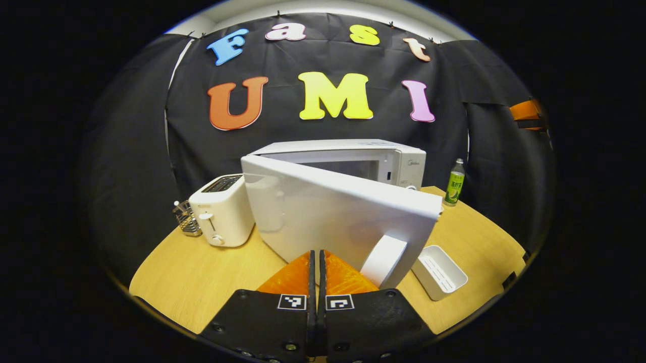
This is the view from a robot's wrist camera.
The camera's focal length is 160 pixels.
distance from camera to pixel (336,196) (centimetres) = 14
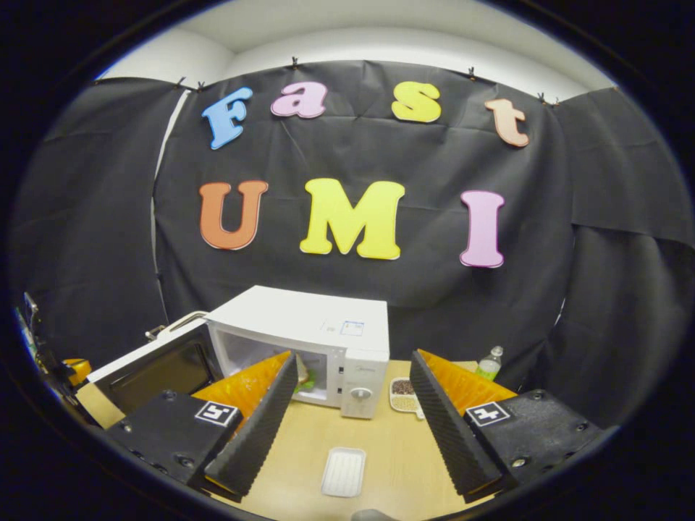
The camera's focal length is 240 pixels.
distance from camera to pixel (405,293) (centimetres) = 79
